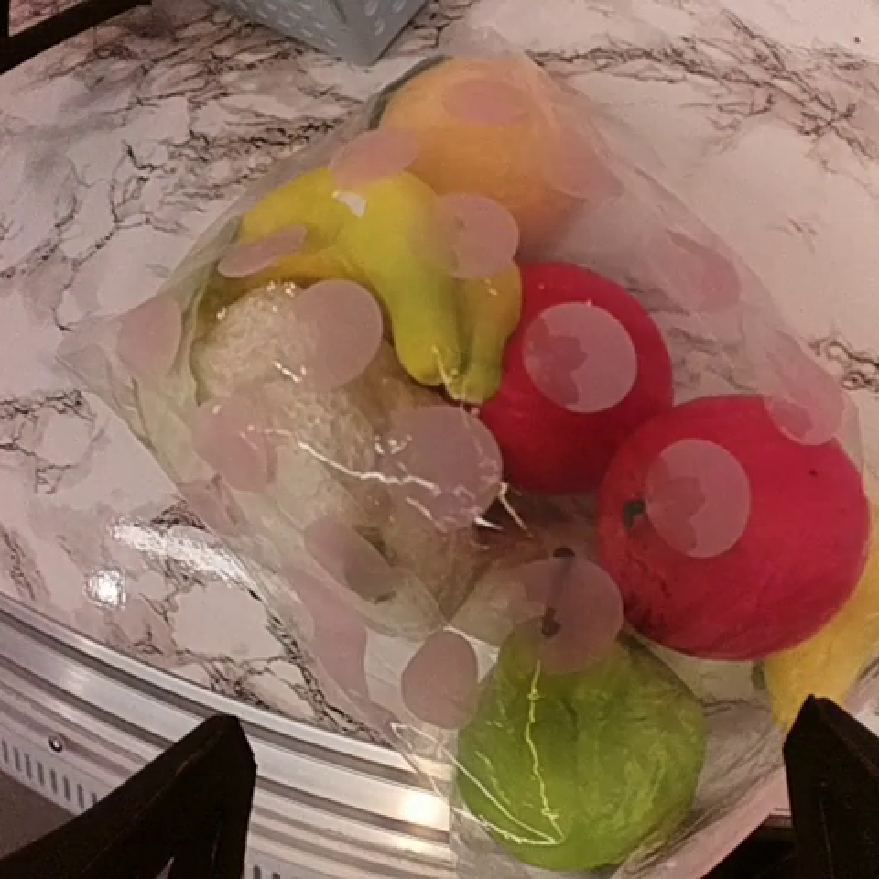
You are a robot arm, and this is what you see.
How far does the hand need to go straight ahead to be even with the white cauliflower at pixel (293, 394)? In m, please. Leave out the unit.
0.070
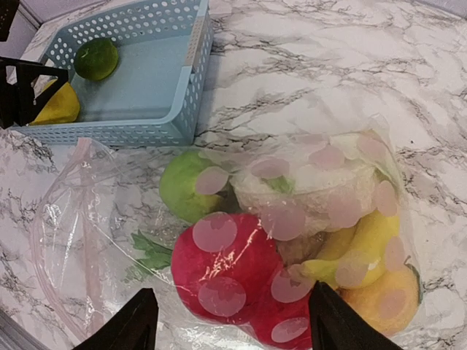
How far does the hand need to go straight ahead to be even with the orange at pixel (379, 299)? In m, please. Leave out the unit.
0.028
